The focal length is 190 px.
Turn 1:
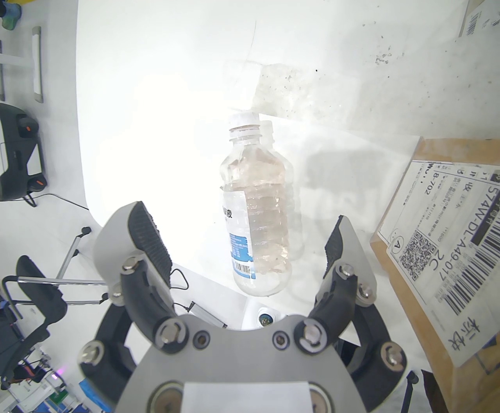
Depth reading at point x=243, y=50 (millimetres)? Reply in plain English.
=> 181 mm or so.
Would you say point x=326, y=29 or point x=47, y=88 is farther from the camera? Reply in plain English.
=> Point x=47, y=88 is more distant.
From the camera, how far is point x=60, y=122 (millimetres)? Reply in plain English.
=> 1138 mm or so.
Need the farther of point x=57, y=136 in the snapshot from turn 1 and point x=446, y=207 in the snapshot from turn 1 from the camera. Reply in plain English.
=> That would be point x=57, y=136 in the snapshot from turn 1.
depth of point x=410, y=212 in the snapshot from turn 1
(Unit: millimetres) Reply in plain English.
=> Approximately 138 mm.
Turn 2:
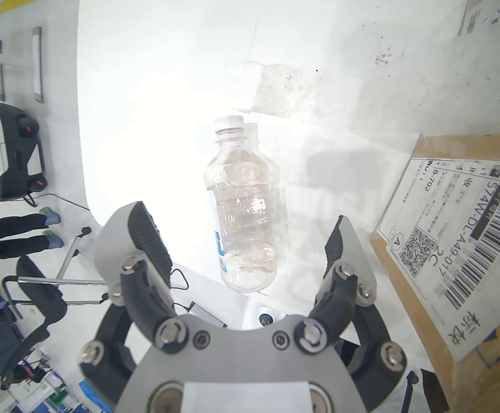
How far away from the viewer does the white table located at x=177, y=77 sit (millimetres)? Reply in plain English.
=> That's 216 mm.
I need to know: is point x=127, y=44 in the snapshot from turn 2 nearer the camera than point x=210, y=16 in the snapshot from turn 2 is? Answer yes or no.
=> No
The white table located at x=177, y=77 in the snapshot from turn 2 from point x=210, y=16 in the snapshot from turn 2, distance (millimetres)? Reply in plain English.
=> approx 72 mm
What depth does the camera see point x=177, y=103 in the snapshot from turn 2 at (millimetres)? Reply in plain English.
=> That's 226 mm.
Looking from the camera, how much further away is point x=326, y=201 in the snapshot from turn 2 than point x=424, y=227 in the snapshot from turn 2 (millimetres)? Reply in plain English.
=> That's about 86 mm.
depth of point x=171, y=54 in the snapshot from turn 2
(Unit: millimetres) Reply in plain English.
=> I'd estimate 209 mm.
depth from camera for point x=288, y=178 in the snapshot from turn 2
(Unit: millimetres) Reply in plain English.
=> I'd estimate 209 mm.
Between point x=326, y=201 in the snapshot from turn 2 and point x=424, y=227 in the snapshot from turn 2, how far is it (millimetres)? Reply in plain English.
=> The distance is about 93 mm.
